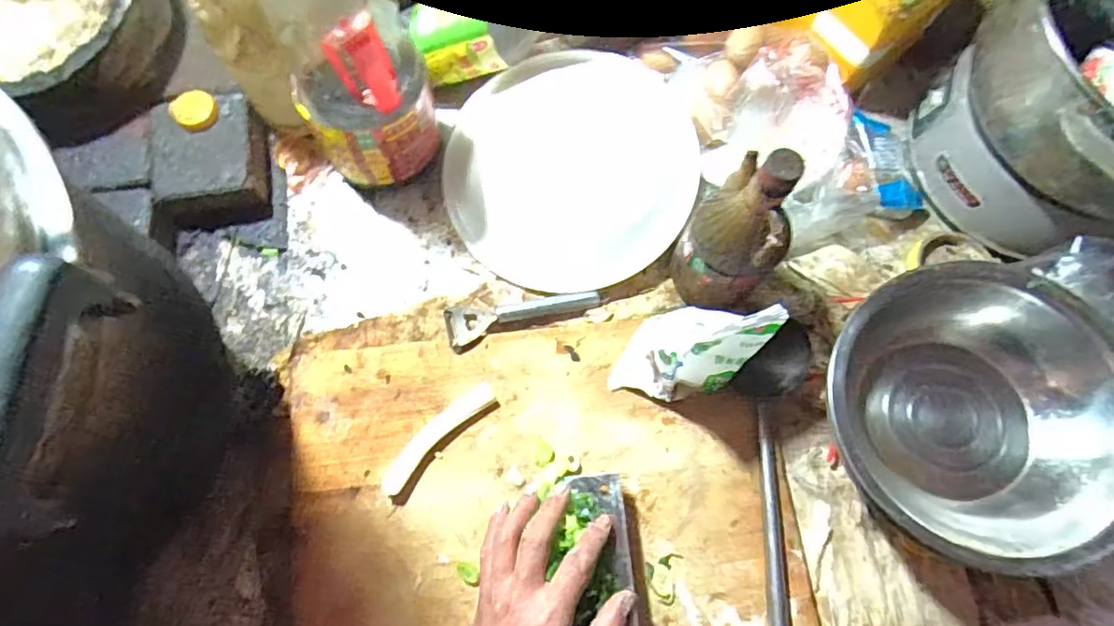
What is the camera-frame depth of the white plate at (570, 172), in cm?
62.8
